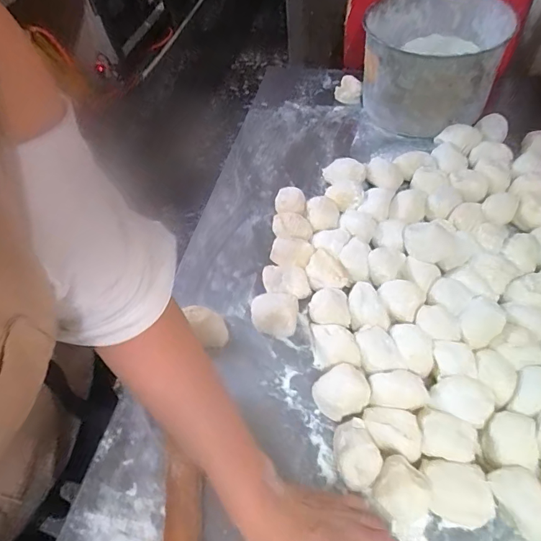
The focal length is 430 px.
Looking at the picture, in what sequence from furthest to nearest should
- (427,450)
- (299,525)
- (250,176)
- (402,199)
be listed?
1. (250,176)
2. (402,199)
3. (427,450)
4. (299,525)

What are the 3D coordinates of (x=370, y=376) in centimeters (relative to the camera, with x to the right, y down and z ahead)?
(10.3, 10.8, 44.2)

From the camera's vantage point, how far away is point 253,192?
2.140 ft

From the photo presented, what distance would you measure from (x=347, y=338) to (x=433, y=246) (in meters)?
0.160

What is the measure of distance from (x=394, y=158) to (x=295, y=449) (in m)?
0.419

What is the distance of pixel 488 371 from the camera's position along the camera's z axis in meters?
0.431

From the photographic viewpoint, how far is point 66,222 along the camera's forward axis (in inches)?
10.55

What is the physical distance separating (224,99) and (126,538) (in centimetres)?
217.7

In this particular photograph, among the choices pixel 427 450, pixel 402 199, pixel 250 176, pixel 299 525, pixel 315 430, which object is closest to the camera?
pixel 299 525

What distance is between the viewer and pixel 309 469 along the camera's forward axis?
0.423 m

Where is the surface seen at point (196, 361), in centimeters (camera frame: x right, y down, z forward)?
(-5.8, 7.2, 34.3)

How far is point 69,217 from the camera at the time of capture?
0.268m

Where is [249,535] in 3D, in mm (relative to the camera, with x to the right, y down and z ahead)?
(-16, 198, 329)

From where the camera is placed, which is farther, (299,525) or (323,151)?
(323,151)

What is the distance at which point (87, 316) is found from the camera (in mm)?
314

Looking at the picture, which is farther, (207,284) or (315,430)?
(207,284)

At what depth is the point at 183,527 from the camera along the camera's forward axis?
14.72 inches

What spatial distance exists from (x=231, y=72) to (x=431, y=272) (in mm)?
2231

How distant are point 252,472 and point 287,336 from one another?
18.5cm

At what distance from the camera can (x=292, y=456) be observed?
0.432 m

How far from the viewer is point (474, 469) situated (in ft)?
1.259

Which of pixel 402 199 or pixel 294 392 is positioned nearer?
pixel 294 392

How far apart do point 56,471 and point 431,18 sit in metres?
0.820
